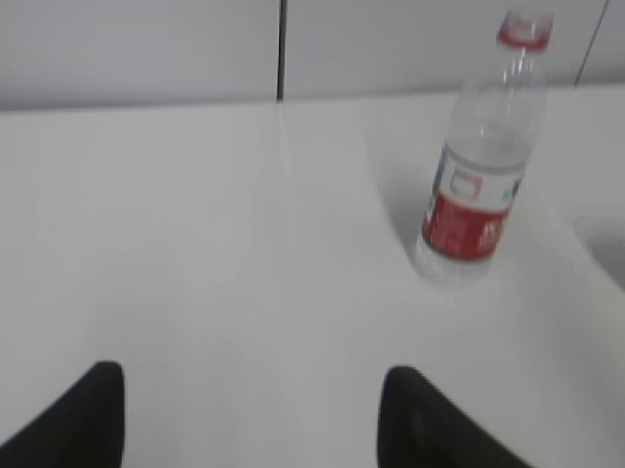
Should the hand be moved left or right to match up with the bottle located at (497, 115)? -> Right, judging by the image.
For the bottle located at (497, 115), give the up-or-down offset from the gripper's boresight in the wrist image. Give it in millimeters. -> You need 6 mm up.
Given the gripper's current pointing direction, how far ahead of the fingertips is the bottle located at (497, 115) (millimeters)? -> It's 305 mm.
